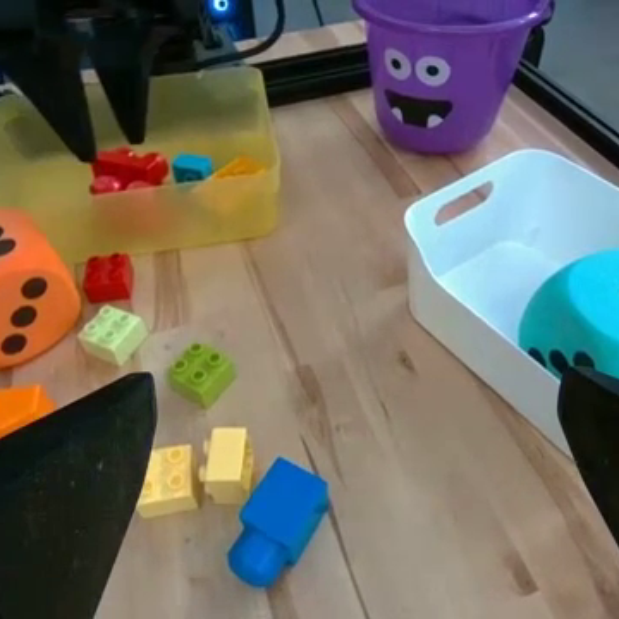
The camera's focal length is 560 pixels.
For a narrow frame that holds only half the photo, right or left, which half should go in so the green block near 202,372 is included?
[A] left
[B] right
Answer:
[A] left
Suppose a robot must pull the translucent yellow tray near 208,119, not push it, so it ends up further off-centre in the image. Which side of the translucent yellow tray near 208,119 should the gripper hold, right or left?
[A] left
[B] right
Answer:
[A] left
